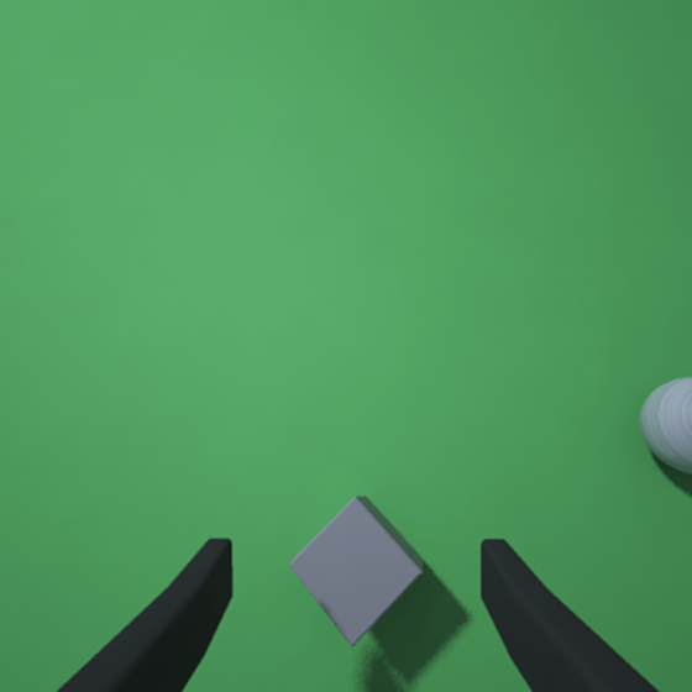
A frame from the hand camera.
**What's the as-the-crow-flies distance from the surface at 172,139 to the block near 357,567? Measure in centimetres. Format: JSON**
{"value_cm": 30.3}

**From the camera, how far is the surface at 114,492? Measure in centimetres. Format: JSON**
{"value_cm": 23.0}

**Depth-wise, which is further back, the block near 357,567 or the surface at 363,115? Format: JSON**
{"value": "surface at 363,115"}

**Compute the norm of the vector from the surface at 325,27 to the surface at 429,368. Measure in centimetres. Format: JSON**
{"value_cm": 27.2}

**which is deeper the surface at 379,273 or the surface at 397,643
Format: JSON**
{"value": "surface at 379,273"}

